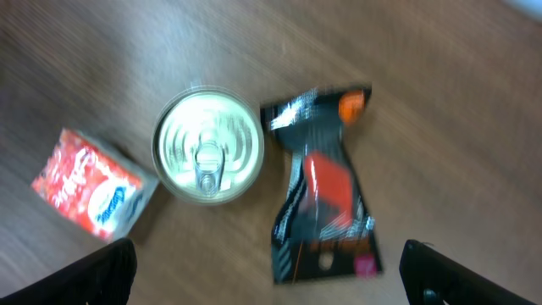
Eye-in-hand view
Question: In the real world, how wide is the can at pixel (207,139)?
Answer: Roughly 7.5 centimeters.

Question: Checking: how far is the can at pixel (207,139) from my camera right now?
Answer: About 18.1 centimeters from the camera.

